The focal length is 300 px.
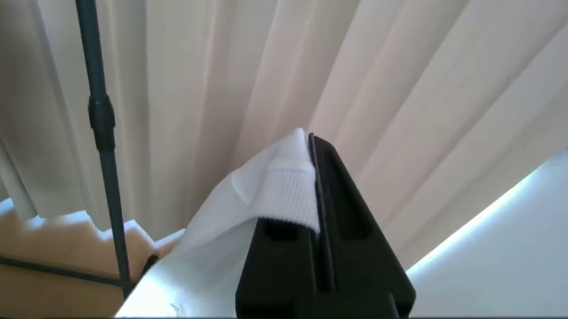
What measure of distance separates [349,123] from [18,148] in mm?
936

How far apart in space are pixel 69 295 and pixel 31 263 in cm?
17.7

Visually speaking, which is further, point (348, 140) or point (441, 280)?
point (441, 280)

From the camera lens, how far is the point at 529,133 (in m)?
0.696

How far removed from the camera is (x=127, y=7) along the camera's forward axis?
1.922ft

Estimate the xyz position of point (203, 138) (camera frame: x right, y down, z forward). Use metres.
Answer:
(-0.228, -0.061, 0.862)

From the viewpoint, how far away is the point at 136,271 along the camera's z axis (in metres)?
1.051

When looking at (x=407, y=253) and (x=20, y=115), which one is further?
(x=407, y=253)

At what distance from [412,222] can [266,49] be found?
729 mm

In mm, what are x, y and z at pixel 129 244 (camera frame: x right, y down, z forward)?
(-579, 320, 1116)

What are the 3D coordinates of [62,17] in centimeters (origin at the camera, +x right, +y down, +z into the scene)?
(-45.6, -29.4, 60.9)

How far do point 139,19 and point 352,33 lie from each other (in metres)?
0.427

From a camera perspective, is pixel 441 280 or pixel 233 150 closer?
pixel 233 150

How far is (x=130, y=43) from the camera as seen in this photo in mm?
637

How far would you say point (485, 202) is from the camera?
87.0cm

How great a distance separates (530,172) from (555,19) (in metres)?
0.412

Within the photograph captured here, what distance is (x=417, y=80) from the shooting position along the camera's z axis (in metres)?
0.638

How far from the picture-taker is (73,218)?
112.8 centimetres

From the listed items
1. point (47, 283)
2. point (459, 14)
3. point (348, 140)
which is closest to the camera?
point (459, 14)

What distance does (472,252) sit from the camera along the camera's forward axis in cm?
91.0

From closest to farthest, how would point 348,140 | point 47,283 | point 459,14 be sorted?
point 459,14, point 348,140, point 47,283

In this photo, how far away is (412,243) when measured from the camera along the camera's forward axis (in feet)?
3.495

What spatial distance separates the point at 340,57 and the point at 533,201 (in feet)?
2.063
